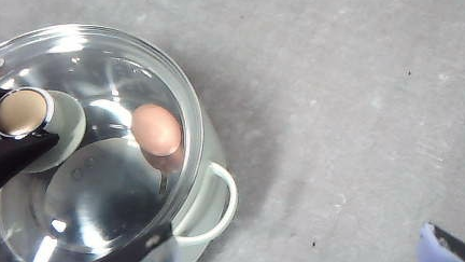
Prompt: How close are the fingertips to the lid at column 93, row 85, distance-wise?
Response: 400 mm.

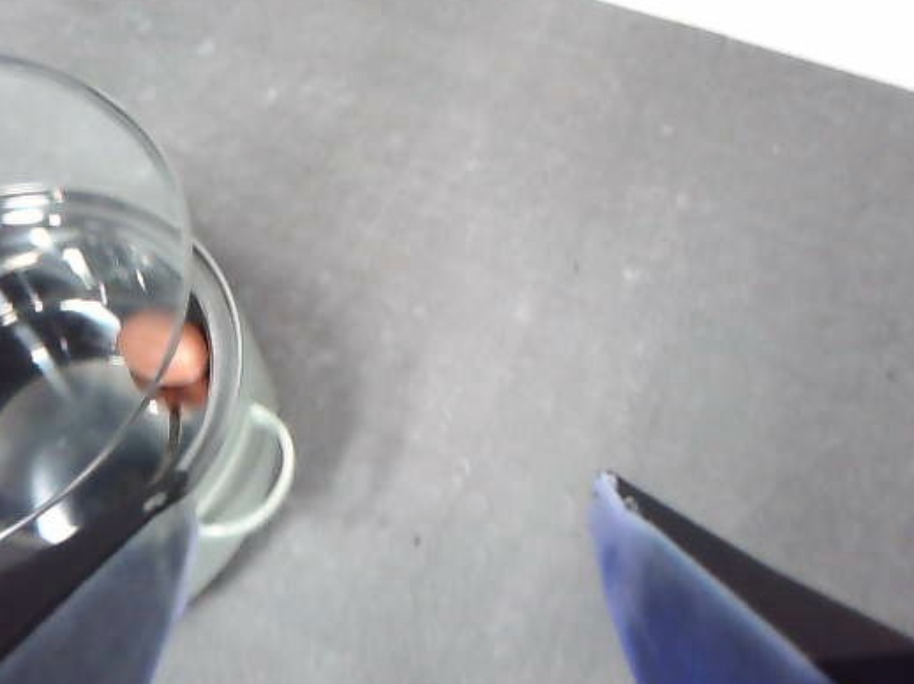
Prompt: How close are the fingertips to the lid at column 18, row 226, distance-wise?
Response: 390 mm.

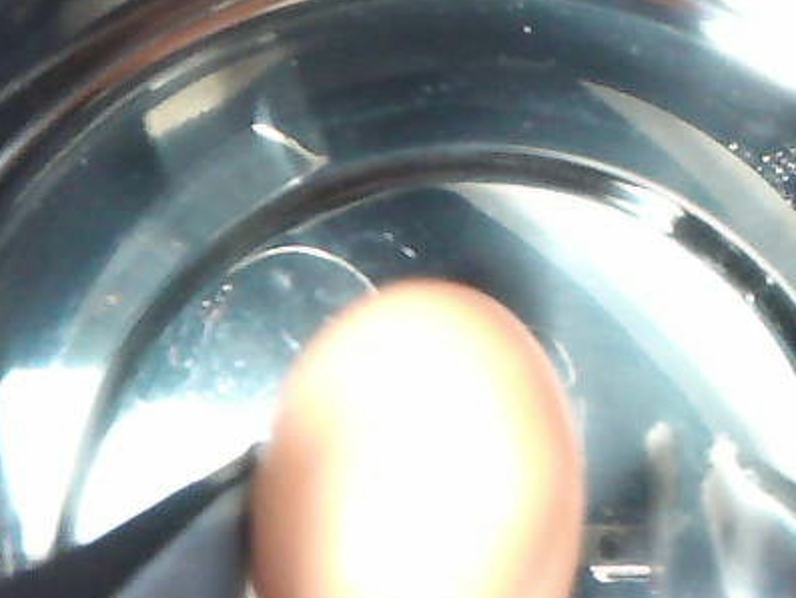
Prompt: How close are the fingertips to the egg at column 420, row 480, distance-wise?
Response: 32 mm.

